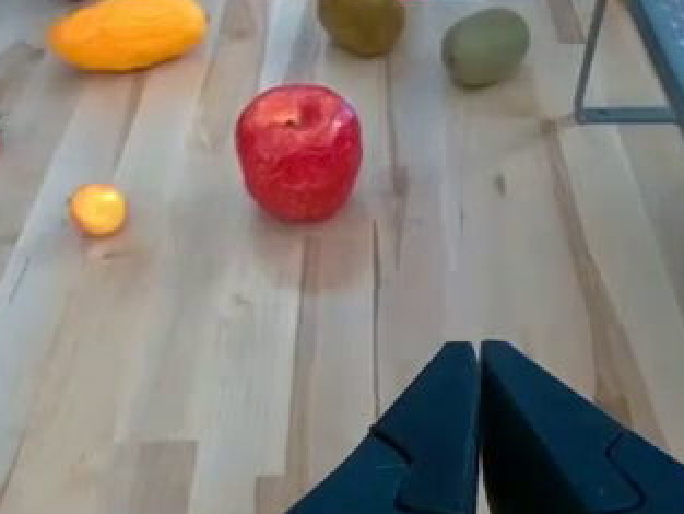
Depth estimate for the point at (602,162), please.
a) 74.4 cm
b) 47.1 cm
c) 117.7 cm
b

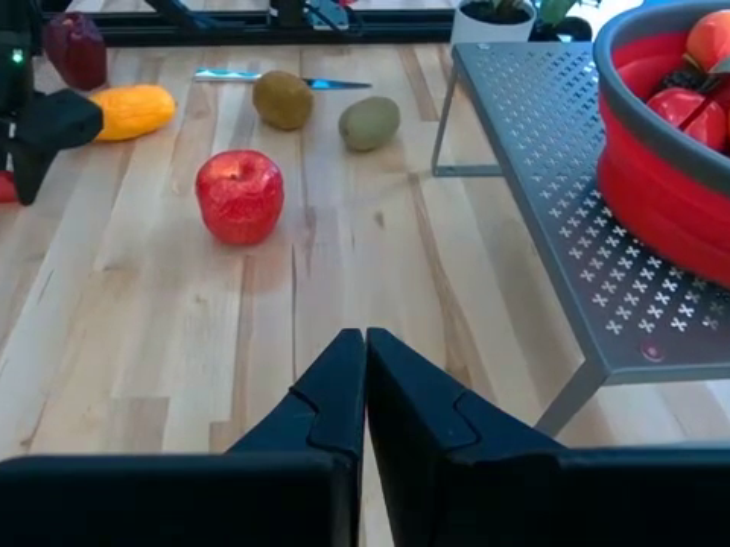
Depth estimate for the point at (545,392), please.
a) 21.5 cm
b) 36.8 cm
b

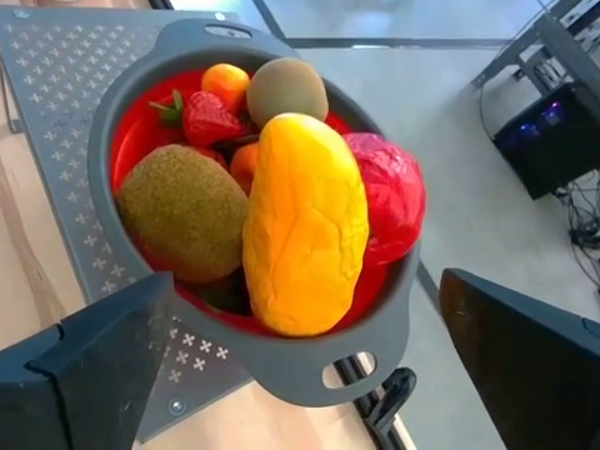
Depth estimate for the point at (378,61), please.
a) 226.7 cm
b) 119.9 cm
a

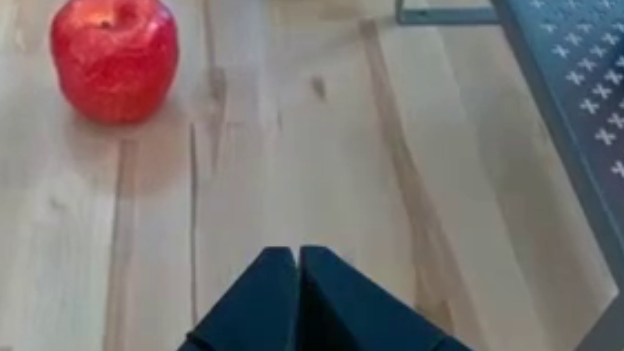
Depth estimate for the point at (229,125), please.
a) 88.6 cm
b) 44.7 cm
b

